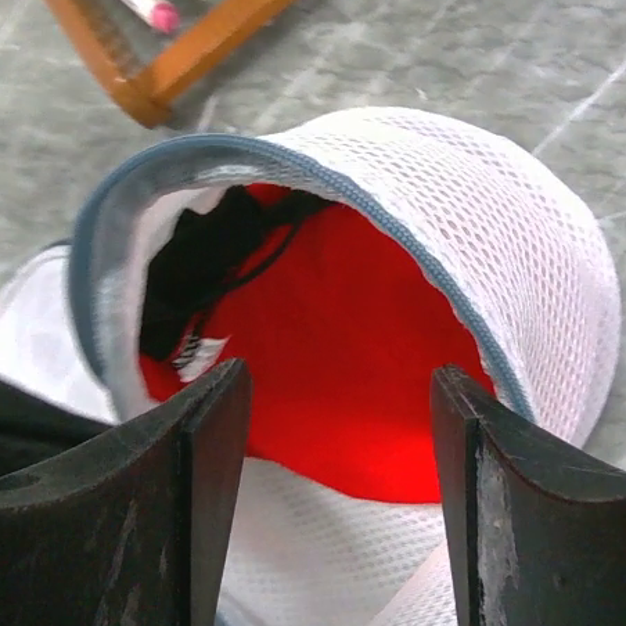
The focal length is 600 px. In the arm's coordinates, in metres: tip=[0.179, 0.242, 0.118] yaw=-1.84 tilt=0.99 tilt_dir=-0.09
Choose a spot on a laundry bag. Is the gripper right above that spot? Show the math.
Laundry bag: pixel (362, 249)
Going straight down, the gripper lands at: (406, 371)
Offset right in the picture ~ -0.015 m
Offset up in the picture ~ 0.046 m
Picture right, in the arm's axes = (cos(yaw), sin(yaw)) = (cos(-1.84), sin(-1.84)) = (-0.266, -0.964)
Picture up, in the arm's axes = (-sin(yaw), cos(yaw)) = (0.964, -0.266)
Move = offset right * picture right + offset up * picture up = -0.015 * (-0.266, -0.964) + 0.046 * (0.964, -0.266) = (0.048, 0.002) m
New position = tip + move = (0.179, 0.242) + (0.048, 0.002) = (0.227, 0.244) m
Distance to move = sqrt(0.048**2 + 0.002**2) = 0.048 m
Lined up (within 0.02 m)? 0.048 >= 0.02, so no
